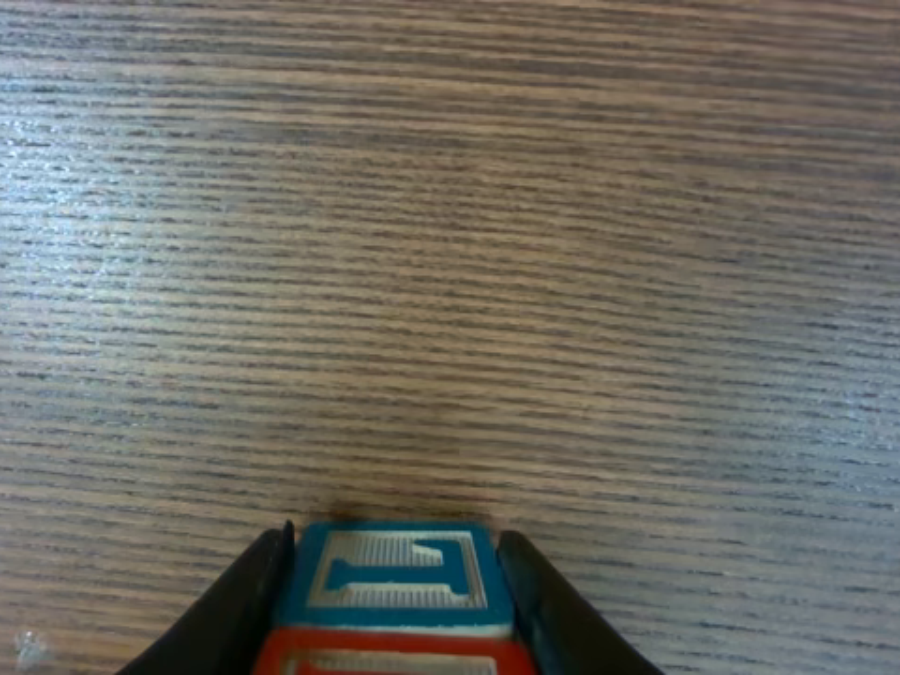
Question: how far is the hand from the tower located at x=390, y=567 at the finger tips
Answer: 0.4 in

